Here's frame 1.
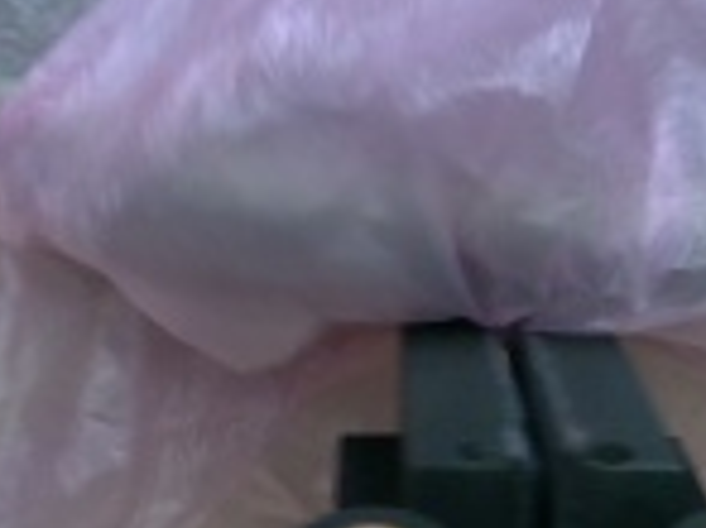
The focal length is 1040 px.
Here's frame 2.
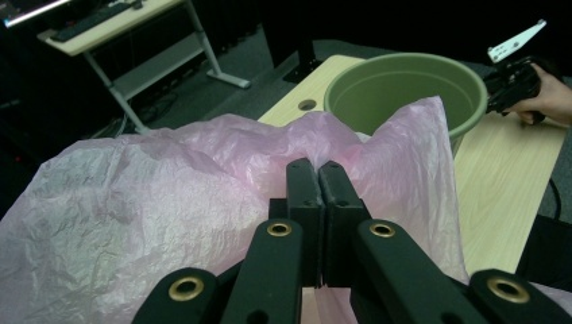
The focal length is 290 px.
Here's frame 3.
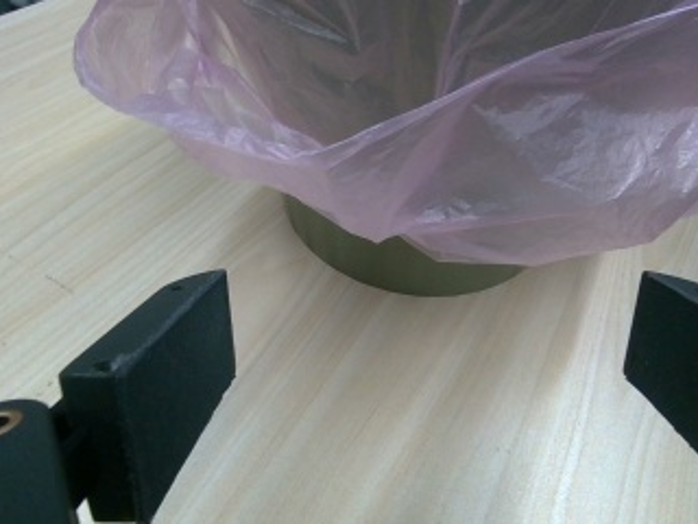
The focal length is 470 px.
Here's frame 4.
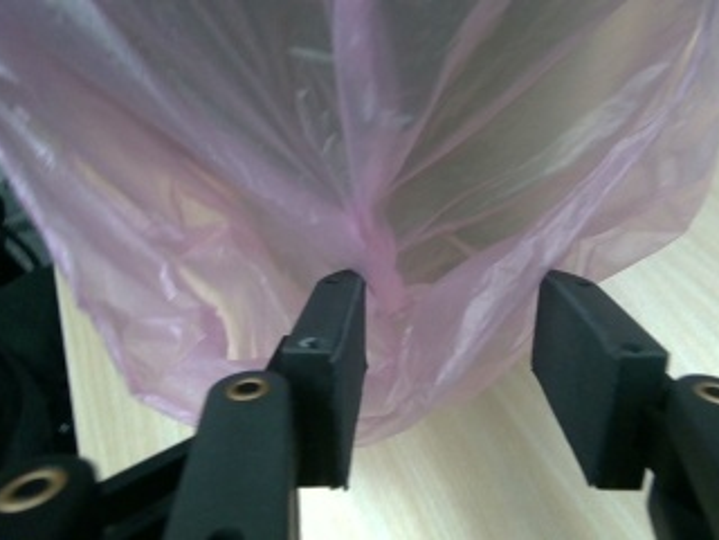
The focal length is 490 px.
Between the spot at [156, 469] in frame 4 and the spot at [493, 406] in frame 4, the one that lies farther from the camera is the spot at [493, 406] in frame 4.
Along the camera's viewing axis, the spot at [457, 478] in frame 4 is 20.3 cm out.
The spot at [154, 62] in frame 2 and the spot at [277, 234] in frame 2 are 225.2 cm apart.
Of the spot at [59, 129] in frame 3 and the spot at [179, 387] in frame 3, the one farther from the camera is the spot at [59, 129] in frame 3.
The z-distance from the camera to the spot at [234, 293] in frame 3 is 23.9 cm.
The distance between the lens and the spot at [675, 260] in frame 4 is 22.7 cm.
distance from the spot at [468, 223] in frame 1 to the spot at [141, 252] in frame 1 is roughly 2.8 cm
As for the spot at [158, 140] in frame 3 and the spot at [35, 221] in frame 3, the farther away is the spot at [158, 140] in frame 3.
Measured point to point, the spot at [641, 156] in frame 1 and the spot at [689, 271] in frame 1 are 1.1 cm apart.
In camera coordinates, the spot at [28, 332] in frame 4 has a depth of 40.8 cm.
